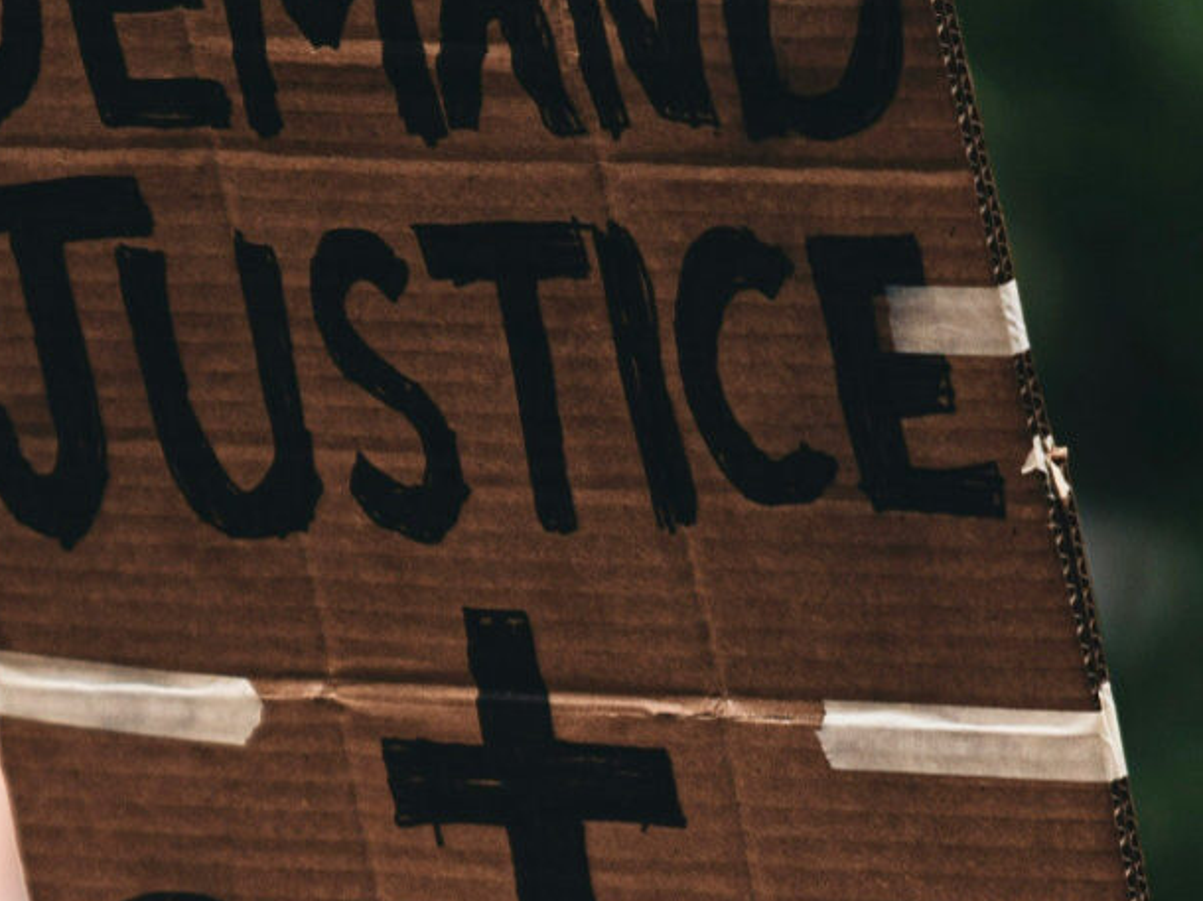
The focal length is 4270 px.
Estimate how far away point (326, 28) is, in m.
1.122
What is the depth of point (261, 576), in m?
1.198
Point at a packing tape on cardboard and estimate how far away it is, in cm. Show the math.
Position in the image: (975, 740)
Opposite edges: (819, 736), (1123, 746)
Span in pixels = √((1123 - 819)² + (746 - 736)²) = 304 px
True span ≈ 8.0 cm
Depth = focal length × true span / span in pixels = 4270 × 8.0 / 304 = 112.4 cm
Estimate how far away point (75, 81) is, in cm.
116.1
